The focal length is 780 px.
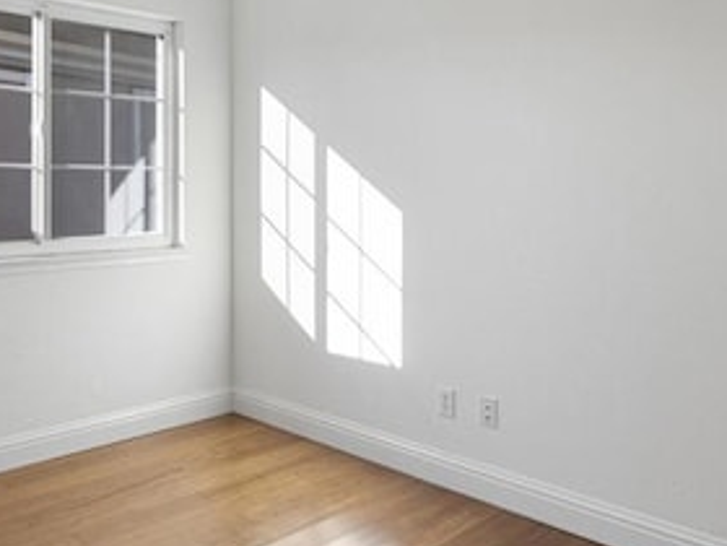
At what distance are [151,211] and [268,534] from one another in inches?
69.0

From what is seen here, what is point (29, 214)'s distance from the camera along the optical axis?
3401 mm

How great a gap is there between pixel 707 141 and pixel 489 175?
2.55 ft

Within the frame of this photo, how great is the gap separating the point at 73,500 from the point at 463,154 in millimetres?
2101

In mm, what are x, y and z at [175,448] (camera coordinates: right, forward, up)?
(-912, 3700, -824)

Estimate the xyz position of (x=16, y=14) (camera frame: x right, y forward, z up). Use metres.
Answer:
(-1.59, 3.23, 1.18)

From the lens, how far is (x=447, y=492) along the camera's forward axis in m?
3.42

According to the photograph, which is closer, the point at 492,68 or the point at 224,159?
the point at 492,68

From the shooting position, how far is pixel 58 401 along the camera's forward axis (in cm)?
348

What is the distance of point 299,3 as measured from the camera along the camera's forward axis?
376cm

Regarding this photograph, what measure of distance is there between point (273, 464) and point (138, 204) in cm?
143

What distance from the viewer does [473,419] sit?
11.0 ft

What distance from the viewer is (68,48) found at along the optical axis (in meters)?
3.45

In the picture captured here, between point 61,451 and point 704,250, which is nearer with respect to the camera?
point 704,250

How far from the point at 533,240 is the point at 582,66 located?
66 cm

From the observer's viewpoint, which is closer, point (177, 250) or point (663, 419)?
point (663, 419)

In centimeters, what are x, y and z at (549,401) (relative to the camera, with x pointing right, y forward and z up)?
(65, 316, -46)

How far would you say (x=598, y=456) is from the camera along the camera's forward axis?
3.06 m

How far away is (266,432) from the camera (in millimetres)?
4009

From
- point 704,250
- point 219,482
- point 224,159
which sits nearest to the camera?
point 704,250

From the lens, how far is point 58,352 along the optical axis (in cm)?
345

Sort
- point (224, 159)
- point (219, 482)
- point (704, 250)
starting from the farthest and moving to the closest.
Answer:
point (224, 159)
point (219, 482)
point (704, 250)

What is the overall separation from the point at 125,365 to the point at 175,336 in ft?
1.05
